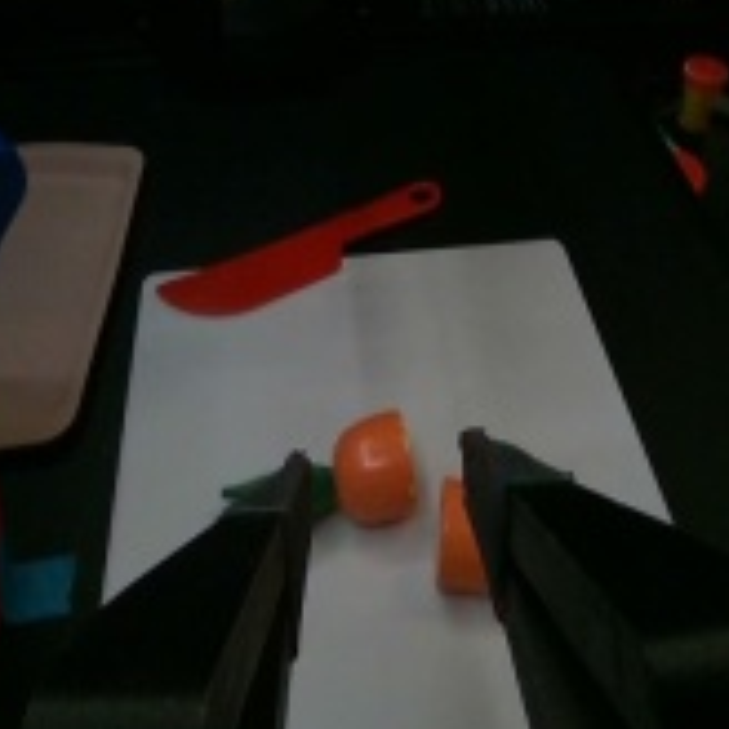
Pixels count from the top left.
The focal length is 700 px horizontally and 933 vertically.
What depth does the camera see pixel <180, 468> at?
approx. 35.1 cm
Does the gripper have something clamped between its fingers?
No, the fingers are apart and nothing appears to be clamped between them.
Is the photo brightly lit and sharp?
No, it is dim and rather blurry.
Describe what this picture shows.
A gripper with two dark fingers reaches over a white board with toy-like orange pieces and a red knife on it, on a dark surface with a tan tray to the left.
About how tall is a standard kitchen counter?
About 90 centimetres
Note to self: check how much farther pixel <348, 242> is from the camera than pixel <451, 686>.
approx. 16.4 cm
